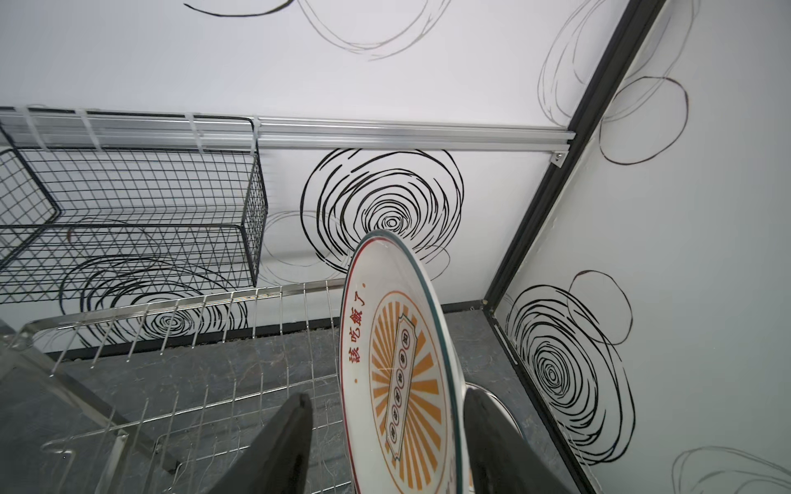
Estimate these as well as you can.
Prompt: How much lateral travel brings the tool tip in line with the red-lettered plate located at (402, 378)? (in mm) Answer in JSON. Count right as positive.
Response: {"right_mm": 11}

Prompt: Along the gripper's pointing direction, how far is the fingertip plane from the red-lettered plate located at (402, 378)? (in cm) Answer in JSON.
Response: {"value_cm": 5.5}

